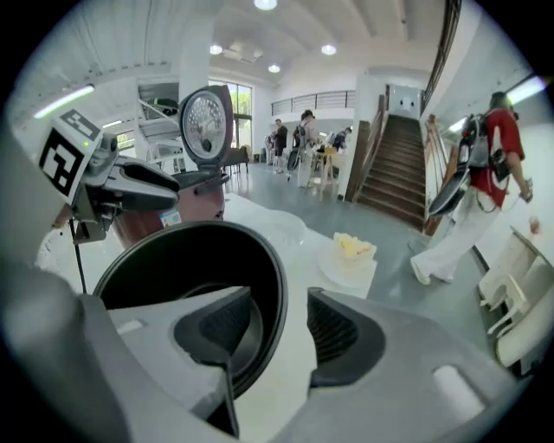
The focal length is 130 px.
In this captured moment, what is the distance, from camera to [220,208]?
0.395 m

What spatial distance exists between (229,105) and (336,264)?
52.8 cm

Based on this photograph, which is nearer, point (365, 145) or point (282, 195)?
point (365, 145)

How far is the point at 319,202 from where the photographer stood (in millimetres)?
2107

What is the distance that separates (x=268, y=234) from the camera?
41.5 centimetres

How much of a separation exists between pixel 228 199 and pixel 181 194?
43.3 centimetres

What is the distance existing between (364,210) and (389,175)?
1.094m

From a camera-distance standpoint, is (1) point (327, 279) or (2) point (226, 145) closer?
(1) point (327, 279)

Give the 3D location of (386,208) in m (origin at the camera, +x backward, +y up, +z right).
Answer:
(-1.765, 0.209, 1.752)

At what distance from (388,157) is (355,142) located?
4.717ft

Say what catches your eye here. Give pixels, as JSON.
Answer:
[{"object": "pot", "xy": [191, 264]}]

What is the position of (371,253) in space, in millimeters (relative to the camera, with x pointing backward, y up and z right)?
(-267, -77, 221)

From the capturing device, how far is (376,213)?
176.8cm

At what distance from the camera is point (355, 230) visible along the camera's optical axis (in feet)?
4.803

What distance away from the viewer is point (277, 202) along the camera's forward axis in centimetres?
217.2

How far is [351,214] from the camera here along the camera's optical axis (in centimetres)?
177.2

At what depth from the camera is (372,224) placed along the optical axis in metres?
1.547

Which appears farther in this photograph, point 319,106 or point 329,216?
point 319,106
